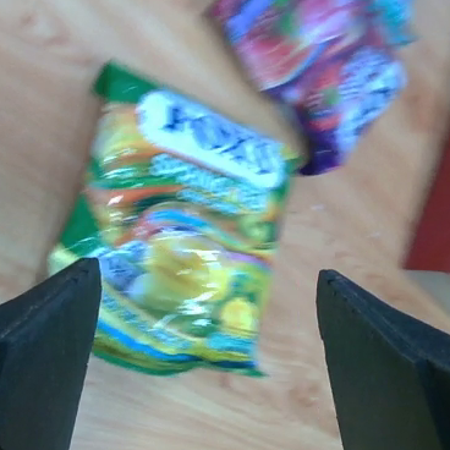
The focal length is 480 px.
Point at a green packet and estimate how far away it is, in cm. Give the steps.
Position in the image: (179, 212)
Edges: (139, 370), (207, 108)
Size in pixels = √((207 - 139)² + (370 - 108)²) = 271 px
Real size ≈ 14.5 cm
Distance = focal length × real size / size in pixels = 480 × 14.5 / 271 = 25.7 cm
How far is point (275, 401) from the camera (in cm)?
31.1
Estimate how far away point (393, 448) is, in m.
0.088
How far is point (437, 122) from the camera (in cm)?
45.0
